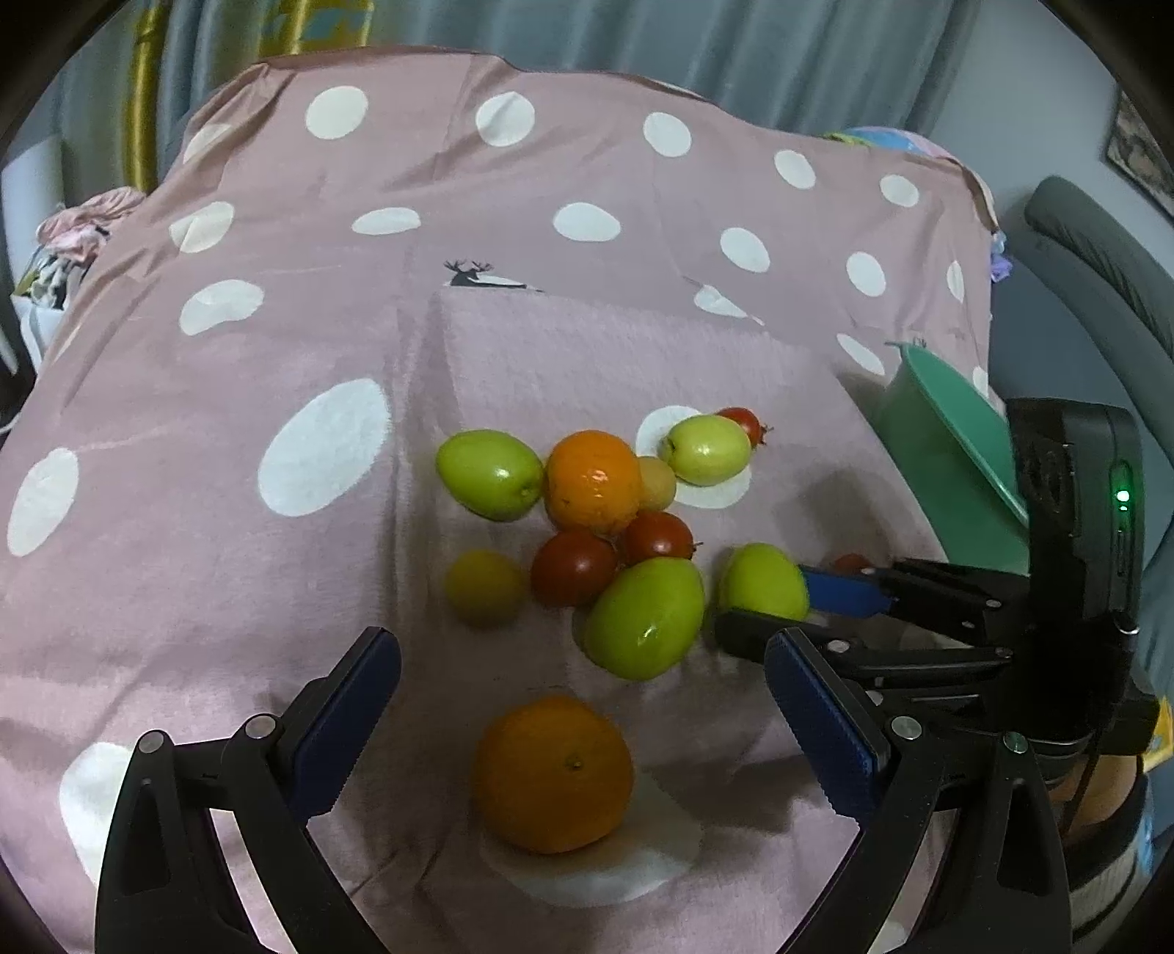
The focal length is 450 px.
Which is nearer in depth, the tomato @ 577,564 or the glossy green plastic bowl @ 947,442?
the tomato
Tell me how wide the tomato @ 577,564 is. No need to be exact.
approximately 3cm
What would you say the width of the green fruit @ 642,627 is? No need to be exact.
approximately 4cm
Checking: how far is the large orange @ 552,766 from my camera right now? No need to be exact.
approximately 10cm
